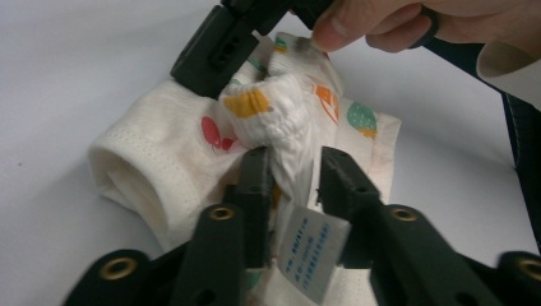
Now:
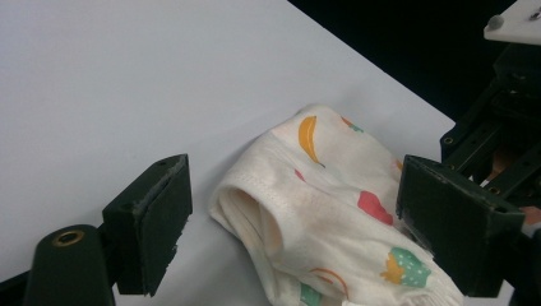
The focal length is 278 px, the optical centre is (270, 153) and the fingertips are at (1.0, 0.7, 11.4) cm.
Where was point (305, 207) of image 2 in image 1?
[206, 165]
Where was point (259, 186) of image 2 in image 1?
[137, 144]
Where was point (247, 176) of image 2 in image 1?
[123, 131]
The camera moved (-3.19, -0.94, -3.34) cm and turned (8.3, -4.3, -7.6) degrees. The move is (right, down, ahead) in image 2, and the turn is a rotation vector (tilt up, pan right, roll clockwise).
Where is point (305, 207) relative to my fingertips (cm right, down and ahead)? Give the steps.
Same point in image 1: (206, 165)
Lens distortion: small
Corrected for the turn = (206, 165) rotated by (-8.3, 4.3, 7.6) degrees = (223, 198)
Shift in x = 223 - 305 = -82 px
Pixels from centre = 223 - 270 = -47 px
Depth = (focal length × move right - pixels from centre × move ahead) / shift = (278 × (-3.19) - (-47) × (-3.34)) / (-82) = (-886.82 - 156.98) / (-82) = -1043.8 / (-82) = 12.7 cm
Right of the camera = (x - centre x) × depth / focal length = (305 - 270) × 12.7 / 278 = 1.6 cm
Down from the camera = (y - centre y) × depth / focal length = (207 - 153) × 12.7 / 278 = 2.5 cm
From the fingertips = (right, down, depth) - fingertips = (1.6, 2.5, 12.7) - (1.0, 0.7, 11.4) = (0.6, 1.8, 1.3) cm
If I closed now, would that point be between the fingertips? no
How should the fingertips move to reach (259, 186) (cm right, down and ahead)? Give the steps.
Same point in image 1: (137, 144)
Lens distortion: small
Corrected for the turn = (137, 144) rotated by (-8.3, 4.3, 7.6) degrees = (161, 168)
Shift in x = 161 - 259 = -98 px
Pixels from centre = 161 - 270 = -109 px
Depth = (focal length × move right - pixels from centre × move ahead) / shift = (278 × (-3.19) - (-109) × (-3.34)) / (-98) = (-886.82 - 364.06) / (-98) = -1250.88 / (-98) = 12.8 cm
Right of the camera = (x - centre x) × depth / focal length = (259 - 270) × 12.8 / 278 = -0.5 cm
Down from the camera = (y - centre y) × depth / focal length = (186 - 153) × 12.8 / 278 = 1.5 cm
From the fingertips = (right, down, depth) - fingertips = (-0.5, 1.5, 12.8) - (1.0, 0.7, 11.4) = (-1.5, 0.8, 1.4) cm
If I closed now, would that point be between the fingertips? maybe
